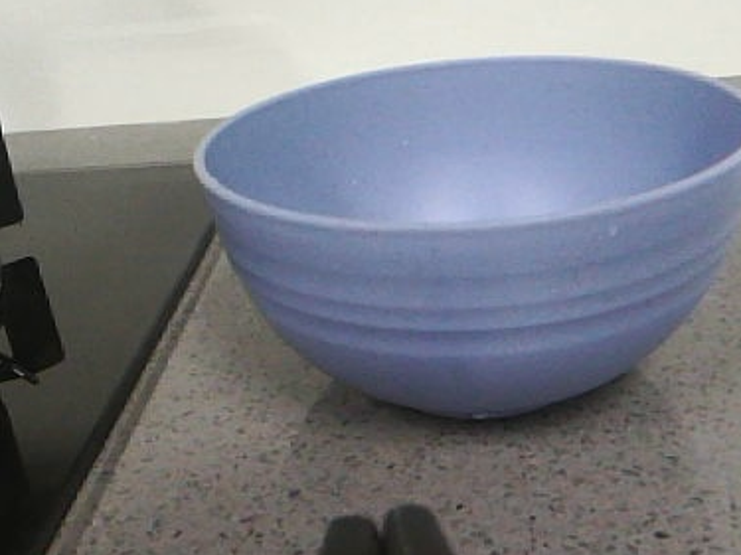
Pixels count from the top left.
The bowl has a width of 122 millimeters.
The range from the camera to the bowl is 197 millimeters.
